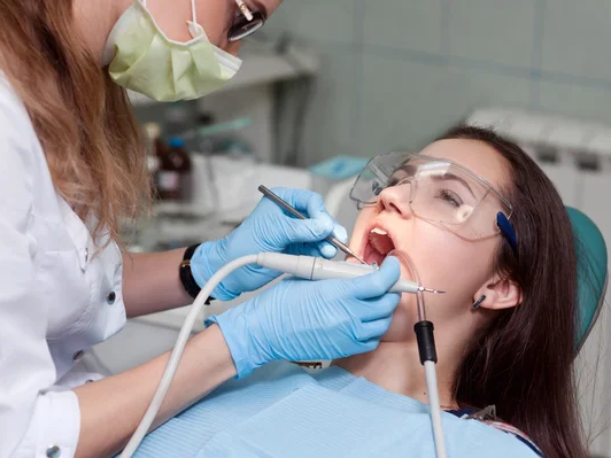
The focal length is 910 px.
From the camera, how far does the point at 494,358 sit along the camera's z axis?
1717 millimetres

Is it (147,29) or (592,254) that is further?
(592,254)

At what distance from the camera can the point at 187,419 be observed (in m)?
1.54

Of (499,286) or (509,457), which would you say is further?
(499,286)

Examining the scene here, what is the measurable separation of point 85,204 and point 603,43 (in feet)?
5.97

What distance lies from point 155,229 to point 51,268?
1.26 meters

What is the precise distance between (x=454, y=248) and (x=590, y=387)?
0.86 meters

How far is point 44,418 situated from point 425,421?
598mm

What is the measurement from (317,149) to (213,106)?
449 mm

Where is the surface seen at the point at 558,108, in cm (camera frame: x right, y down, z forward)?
(79, -38, 281)

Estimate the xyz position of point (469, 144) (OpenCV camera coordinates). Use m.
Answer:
(0.32, -0.16, 1.74)

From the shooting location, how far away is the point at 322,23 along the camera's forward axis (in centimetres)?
333

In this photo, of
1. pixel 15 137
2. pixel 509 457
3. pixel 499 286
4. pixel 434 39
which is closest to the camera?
pixel 15 137

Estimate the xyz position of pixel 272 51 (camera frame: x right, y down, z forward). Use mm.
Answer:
(-119, -646, 3288)

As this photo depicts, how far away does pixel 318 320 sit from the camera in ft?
4.61

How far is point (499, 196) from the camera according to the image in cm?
164

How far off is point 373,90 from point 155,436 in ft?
6.57

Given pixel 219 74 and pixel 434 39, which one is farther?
pixel 434 39

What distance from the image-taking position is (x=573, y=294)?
5.62 feet

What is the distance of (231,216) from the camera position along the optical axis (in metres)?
2.45

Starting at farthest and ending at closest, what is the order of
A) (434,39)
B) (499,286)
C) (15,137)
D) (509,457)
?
(434,39) > (499,286) > (509,457) > (15,137)

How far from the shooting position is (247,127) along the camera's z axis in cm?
347

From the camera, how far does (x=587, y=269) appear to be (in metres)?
1.86
